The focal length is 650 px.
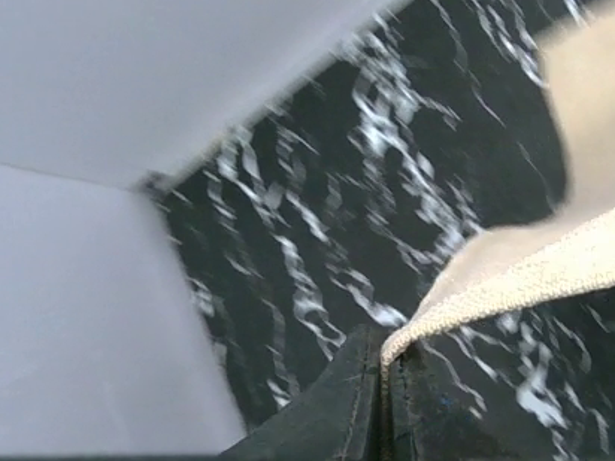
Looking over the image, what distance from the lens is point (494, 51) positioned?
0.505 meters

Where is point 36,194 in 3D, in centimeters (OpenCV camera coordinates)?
(-23.5, -3.0, 60.5)

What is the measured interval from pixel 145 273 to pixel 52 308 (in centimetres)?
11.8

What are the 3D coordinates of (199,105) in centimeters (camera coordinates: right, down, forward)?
(-9.8, -11.6, 62.9)

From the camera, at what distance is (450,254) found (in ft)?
1.656

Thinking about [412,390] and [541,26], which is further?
[541,26]

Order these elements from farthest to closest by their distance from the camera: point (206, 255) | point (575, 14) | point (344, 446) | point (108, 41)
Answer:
point (206, 255), point (108, 41), point (575, 14), point (344, 446)

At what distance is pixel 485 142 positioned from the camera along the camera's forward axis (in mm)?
499

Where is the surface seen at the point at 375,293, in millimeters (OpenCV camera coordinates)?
(58, 53, 537)

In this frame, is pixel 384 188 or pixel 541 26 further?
pixel 384 188

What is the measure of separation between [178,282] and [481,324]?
31.1 centimetres

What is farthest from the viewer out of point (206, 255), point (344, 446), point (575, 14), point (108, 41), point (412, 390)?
point (206, 255)

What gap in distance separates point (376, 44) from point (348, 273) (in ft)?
0.661

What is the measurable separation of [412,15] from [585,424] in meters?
0.359

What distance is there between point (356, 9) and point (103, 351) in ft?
1.183

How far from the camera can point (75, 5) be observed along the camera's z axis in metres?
0.485

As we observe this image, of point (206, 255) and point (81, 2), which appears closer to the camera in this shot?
point (81, 2)

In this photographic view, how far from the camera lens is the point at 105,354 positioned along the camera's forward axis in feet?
1.812

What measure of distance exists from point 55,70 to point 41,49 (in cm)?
2.4

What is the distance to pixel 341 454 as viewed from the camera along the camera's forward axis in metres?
0.076

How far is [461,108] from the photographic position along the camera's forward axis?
1.687ft

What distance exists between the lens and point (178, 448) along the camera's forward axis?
1.792 ft

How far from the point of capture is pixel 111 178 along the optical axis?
67.7 cm
